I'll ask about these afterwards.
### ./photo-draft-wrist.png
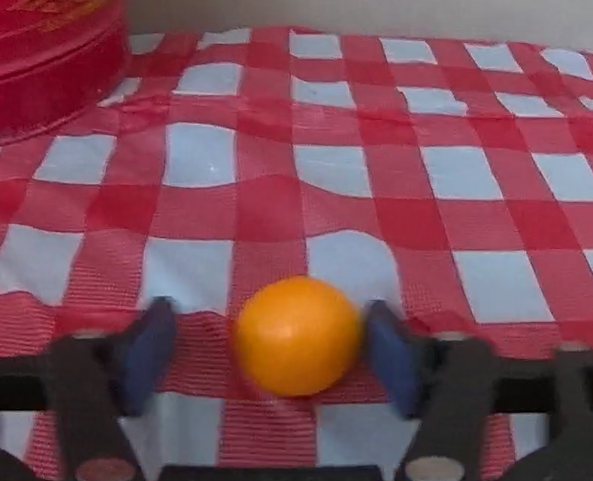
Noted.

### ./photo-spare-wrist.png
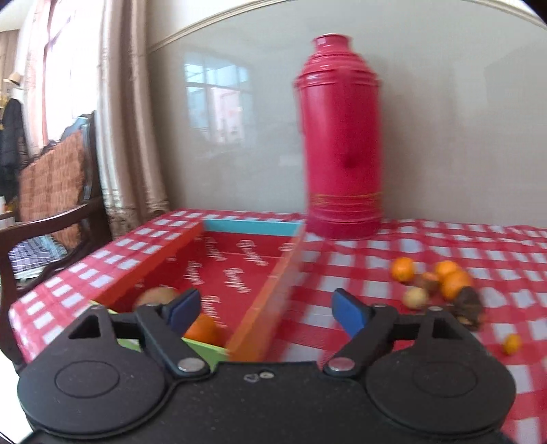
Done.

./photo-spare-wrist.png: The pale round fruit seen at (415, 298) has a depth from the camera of 9 inches.
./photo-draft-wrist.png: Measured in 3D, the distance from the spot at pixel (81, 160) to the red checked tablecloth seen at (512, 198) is 7 inches.
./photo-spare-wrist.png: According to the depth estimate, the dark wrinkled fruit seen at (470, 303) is 7 inches from the camera.
